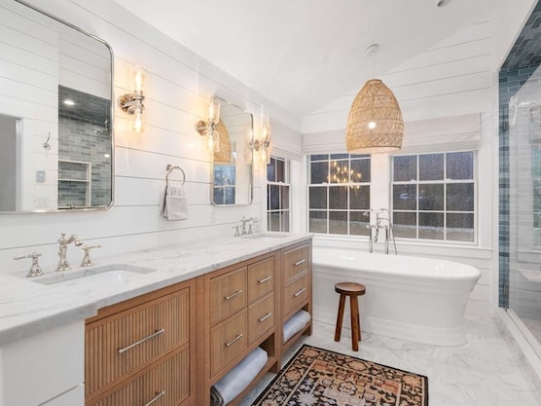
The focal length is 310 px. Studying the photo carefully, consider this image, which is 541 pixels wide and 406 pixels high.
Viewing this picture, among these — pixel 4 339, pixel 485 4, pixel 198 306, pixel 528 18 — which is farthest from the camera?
pixel 485 4

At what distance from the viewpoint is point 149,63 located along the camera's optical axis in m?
2.01

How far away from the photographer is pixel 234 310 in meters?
1.76

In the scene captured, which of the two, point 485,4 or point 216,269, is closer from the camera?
point 216,269

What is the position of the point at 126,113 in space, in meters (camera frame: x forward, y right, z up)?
(1.83, -0.85, 0.53)

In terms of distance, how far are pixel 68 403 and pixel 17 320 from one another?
0.24m

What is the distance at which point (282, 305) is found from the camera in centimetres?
234

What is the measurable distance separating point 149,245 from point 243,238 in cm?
90

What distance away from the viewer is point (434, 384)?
7.11ft

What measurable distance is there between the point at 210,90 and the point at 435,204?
2987 mm

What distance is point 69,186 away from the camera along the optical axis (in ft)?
5.09

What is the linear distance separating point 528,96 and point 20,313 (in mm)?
3779

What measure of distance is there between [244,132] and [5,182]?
1964 millimetres

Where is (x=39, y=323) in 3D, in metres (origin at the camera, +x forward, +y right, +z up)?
(0.63, -0.46, -0.24)

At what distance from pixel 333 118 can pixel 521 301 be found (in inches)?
113

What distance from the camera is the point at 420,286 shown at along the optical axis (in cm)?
273

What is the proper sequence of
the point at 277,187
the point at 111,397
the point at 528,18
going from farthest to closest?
the point at 277,187 → the point at 528,18 → the point at 111,397

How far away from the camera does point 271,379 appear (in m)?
2.20

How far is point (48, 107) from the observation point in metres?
1.46

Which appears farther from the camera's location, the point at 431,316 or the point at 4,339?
the point at 431,316

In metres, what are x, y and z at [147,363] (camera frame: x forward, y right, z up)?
(1.25, -0.49, -0.64)

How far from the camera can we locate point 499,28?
314 cm

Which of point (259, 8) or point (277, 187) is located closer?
point (259, 8)
